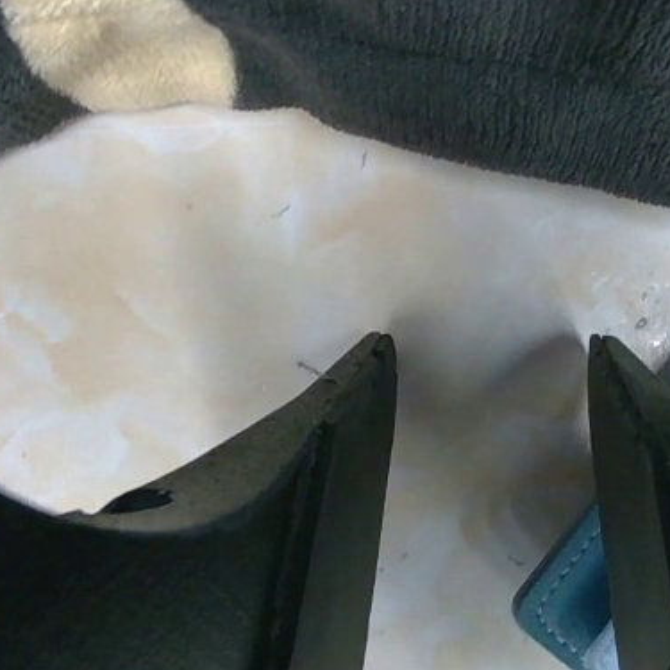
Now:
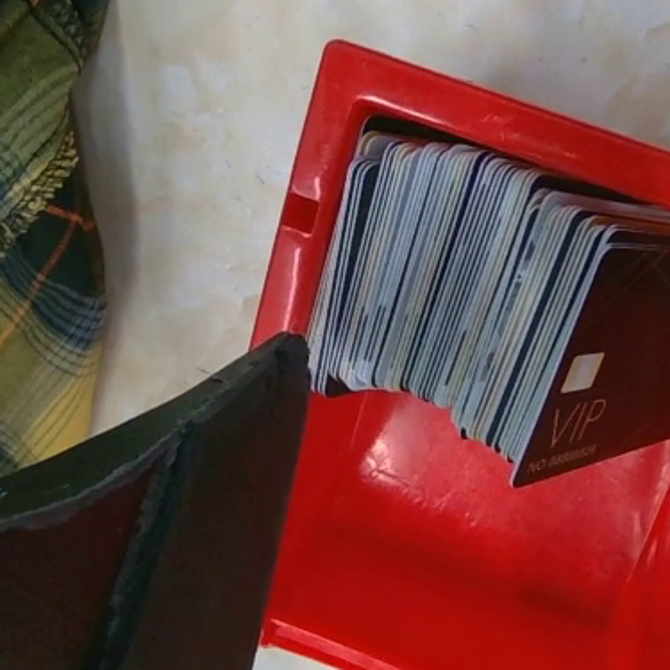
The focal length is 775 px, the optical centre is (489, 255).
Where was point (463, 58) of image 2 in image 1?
out of view
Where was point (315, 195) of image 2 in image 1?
out of view
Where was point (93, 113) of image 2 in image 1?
out of view
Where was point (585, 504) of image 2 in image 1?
out of view
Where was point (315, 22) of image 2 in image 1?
out of view
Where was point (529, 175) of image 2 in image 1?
out of view
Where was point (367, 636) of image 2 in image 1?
out of view
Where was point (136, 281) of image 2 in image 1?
out of view
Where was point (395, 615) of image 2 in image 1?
out of view
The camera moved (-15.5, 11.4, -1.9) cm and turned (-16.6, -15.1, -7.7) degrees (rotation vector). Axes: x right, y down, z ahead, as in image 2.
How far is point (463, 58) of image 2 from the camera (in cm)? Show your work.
Match in image 1: out of view, so can't triangulate
Depth by eye: about 22.2 cm
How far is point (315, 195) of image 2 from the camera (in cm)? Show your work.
Match in image 1: out of view, so can't triangulate
Depth by eye: about 15.4 cm
